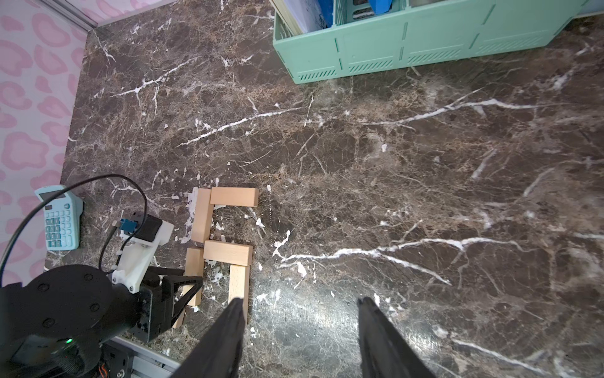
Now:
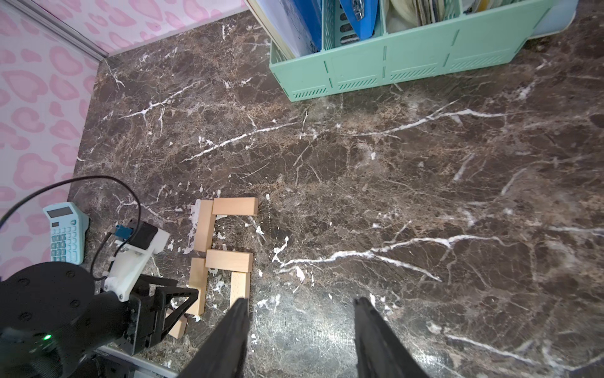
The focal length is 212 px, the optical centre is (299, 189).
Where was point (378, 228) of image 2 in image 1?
[386, 226]
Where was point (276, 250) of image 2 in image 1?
[276, 244]
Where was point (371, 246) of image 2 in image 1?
[378, 244]
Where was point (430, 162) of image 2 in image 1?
[447, 157]
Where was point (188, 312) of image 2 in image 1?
[189, 301]
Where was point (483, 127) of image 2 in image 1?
[509, 120]
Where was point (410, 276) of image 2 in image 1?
[418, 278]
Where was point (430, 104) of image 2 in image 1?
[450, 92]
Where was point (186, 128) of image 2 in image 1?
[182, 110]
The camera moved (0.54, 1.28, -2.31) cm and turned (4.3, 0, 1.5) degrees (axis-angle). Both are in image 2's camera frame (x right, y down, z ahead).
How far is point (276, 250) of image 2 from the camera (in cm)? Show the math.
Same point in image 1: (276, 244)
Lens distortion: small
Without the rotation = (276, 244) rotated by (-4.3, 0, -1.5) degrees = (277, 262)
Disparity in y = 262 - 250 = 12 px
Pixels from centre = 262 - 189 = 73 px
Depth = (focal length * move down - pixels from centre * move ahead) / disparity = (212 * 1.28 - 73 * (-2.31)) / 12 = (271.36 - (-168.63)) / 12 = 439.99 / 12 = 36.7 cm
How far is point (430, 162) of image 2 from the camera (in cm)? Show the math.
Same point in image 1: (447, 157)
Lens distortion: small
Without the rotation = (447, 157) rotated by (-4.3, 0, -1.5) degrees = (445, 169)
Disparity in x = 445 - 430 = 15 px
Pixels from centre = 445 - 299 = 146 px
Depth = (focal length * move right - pixels from centre * move ahead) / disparity = (212 * 0.54 - 146 * (-2.31)) / 15 = (114.48 - (-337.26)) / 15 = 451.74 / 15 = 30.1 cm
